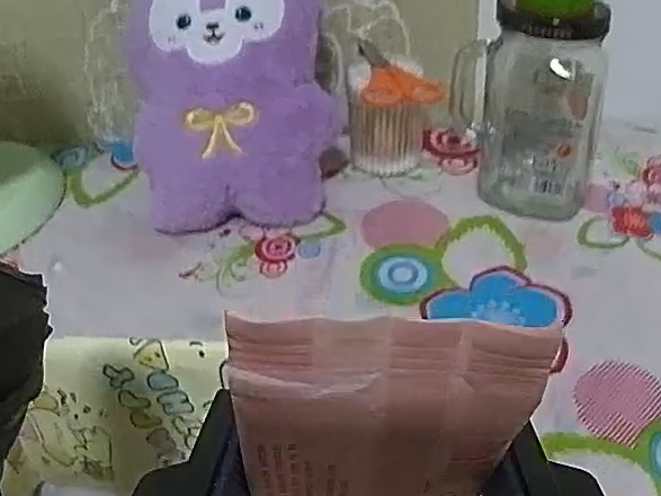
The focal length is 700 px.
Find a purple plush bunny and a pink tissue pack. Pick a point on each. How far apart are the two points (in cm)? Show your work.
Purple plush bunny: pixel (235, 126), depth ≈ 42.5 cm
Pink tissue pack: pixel (373, 431), depth ≈ 9.9 cm
Difference in the image plane ≈ 12.6 cm
Depth difference = 42.5 − 9.9 = 32.6 cm
Total distance = √(difference in the image plane² + depth difference²) = √(12.6² + 32.6²) = 35.0 cm
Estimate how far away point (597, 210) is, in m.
0.47
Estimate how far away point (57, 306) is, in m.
0.40
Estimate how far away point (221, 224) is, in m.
0.47
